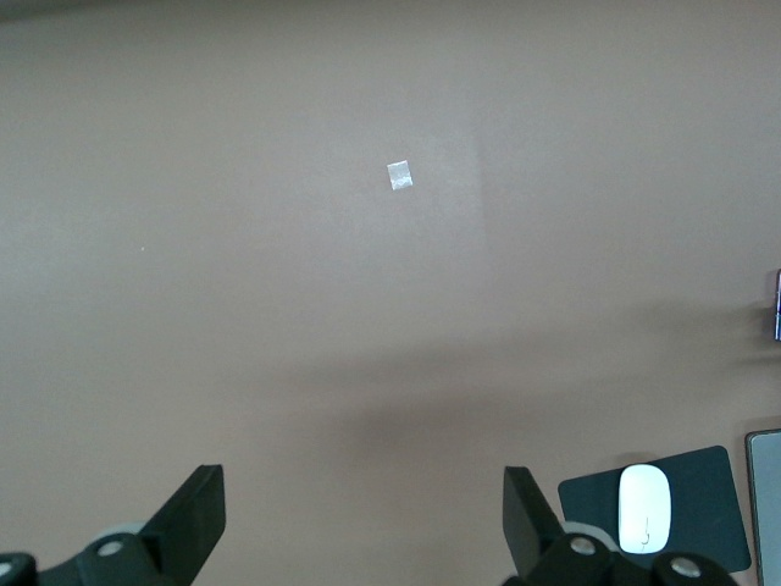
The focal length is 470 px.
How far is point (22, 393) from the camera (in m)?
0.602
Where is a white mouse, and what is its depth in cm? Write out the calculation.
Position in the image: (646, 508)
Opposite edges: (644, 464), (644, 553)
Apparent size = 553 − 464 = 89 px
Real size ≈ 10.8 cm
Distance = focal length × real size ÷ apparent size = 470 × 10.8 ÷ 89 = 57.0 cm
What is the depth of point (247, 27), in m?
0.543
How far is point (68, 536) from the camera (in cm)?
61.7
